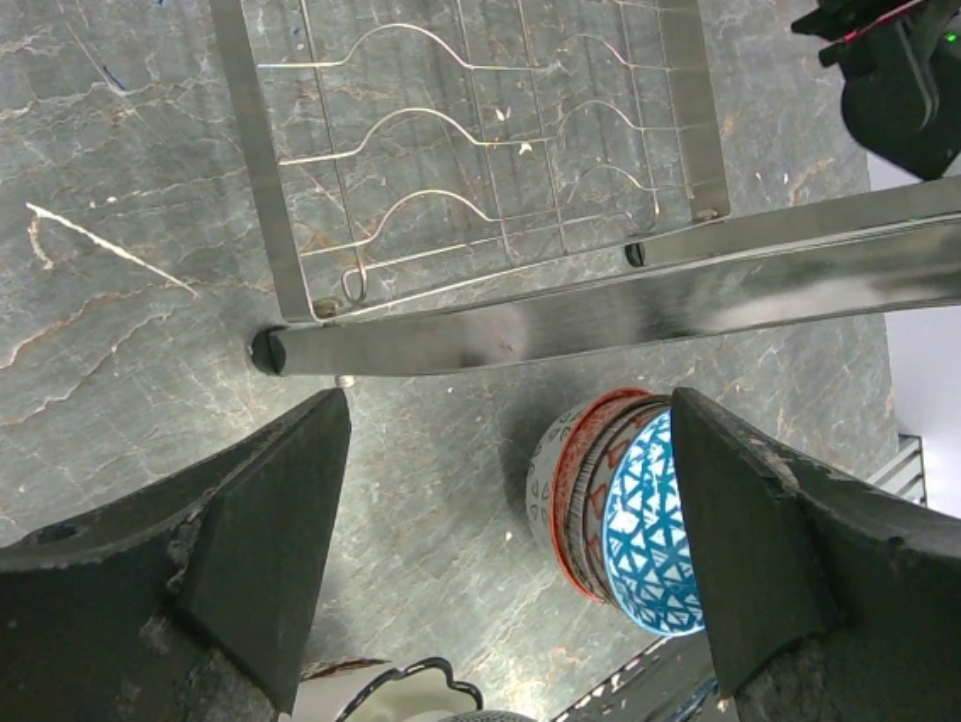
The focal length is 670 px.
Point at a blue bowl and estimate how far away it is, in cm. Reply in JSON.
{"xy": [647, 552], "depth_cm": 30.9}
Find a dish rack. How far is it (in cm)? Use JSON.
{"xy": [474, 97], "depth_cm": 38.2}
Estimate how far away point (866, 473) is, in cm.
69.5
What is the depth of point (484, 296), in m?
0.384
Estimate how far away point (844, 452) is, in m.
0.665
